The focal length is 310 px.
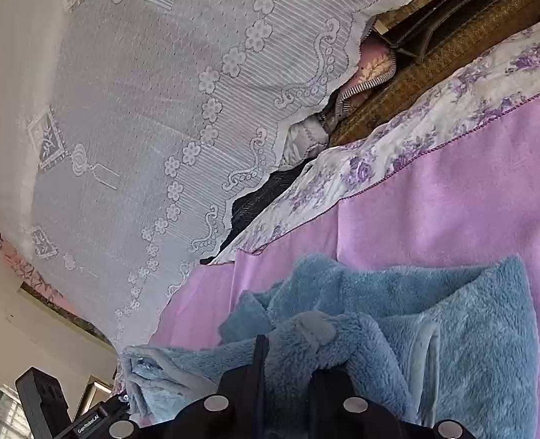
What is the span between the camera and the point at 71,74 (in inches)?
20.25

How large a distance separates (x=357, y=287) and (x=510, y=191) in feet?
0.435

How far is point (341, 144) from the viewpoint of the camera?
45.5 centimetres

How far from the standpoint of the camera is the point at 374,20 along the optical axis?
1.106 ft

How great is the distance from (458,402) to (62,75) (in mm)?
802

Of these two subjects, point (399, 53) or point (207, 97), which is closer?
point (399, 53)

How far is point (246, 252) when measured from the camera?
0.481 meters

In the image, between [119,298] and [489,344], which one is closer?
[489,344]

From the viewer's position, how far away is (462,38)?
301 millimetres

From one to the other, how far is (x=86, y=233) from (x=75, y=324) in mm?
1173

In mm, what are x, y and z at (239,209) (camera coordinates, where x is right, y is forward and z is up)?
(-68, 679, 22)

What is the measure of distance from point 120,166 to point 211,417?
27.12 inches

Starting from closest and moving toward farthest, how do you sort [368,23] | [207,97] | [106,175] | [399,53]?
[368,23]
[399,53]
[207,97]
[106,175]

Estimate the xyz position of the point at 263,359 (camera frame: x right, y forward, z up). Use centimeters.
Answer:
(-0.3, 9.9, -4.8)

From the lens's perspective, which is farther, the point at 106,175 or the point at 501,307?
the point at 106,175

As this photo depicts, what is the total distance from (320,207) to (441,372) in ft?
0.840

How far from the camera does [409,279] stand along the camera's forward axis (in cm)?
18.9

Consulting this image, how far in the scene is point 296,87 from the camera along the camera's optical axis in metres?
0.436

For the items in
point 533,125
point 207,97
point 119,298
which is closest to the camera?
point 533,125

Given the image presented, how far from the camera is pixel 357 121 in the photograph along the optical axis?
436 mm

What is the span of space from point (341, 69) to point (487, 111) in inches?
9.90

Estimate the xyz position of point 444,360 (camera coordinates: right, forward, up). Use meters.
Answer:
(0.088, 0.125, -0.068)

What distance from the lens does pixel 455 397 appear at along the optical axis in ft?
0.356
